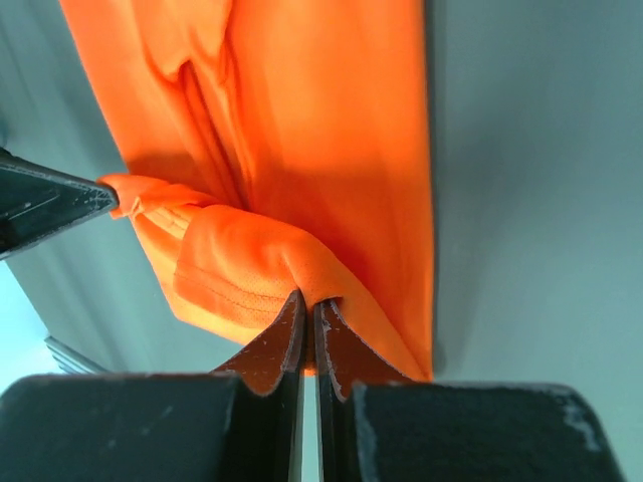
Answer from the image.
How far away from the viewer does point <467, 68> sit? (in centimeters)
14.4 centimeters
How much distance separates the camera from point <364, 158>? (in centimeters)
17.9 centimeters
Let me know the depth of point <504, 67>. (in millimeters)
138 millimeters
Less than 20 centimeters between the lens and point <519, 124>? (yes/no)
Yes
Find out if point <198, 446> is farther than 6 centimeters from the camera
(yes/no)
No
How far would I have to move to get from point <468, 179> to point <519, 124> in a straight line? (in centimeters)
2.9 centimeters
